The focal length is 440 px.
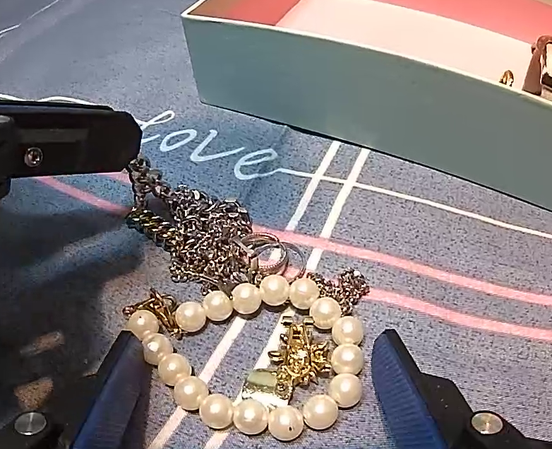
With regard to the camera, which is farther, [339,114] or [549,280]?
[339,114]

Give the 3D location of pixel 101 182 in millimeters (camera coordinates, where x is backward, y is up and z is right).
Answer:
(-172, 18, -73)

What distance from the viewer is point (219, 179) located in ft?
0.575

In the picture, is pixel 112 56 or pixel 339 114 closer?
pixel 339 114

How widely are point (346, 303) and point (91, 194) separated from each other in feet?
0.363

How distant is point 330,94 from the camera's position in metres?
0.171

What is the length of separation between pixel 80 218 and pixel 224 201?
2.28 inches

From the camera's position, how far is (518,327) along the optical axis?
4.94 inches

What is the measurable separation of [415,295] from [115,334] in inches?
3.86

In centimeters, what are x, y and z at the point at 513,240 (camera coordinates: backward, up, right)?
(-14.8, -0.6, 9.0)

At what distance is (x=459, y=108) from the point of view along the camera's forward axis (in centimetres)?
14.7

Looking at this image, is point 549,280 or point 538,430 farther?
point 549,280

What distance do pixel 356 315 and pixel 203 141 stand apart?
0.101 m

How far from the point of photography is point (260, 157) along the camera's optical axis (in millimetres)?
183

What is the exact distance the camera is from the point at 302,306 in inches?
5.30

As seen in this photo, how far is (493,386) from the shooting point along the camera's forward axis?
114 millimetres

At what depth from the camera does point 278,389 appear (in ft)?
0.385
